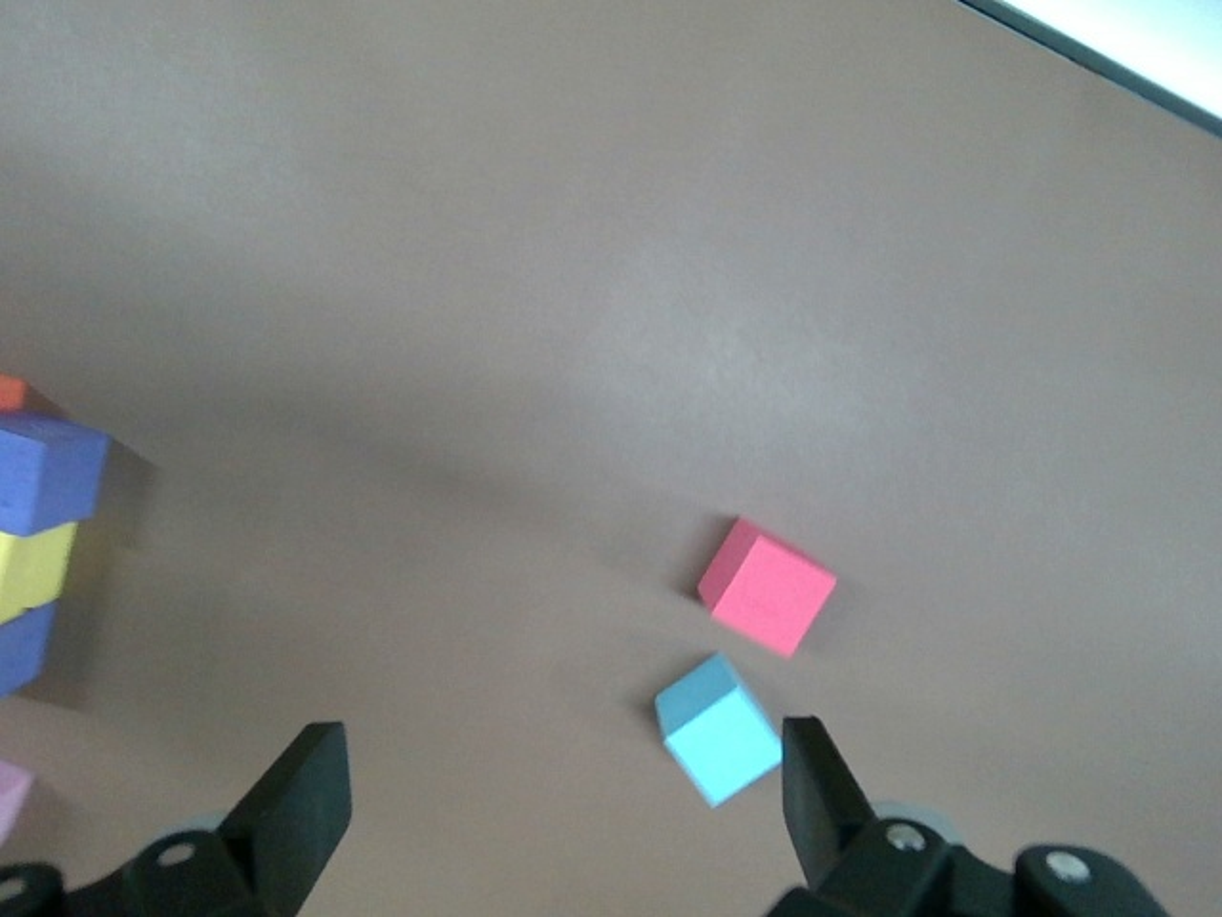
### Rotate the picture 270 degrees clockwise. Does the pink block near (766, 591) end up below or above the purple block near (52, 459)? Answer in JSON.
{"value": "above"}

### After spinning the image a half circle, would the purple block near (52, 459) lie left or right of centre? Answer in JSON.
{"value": "right"}

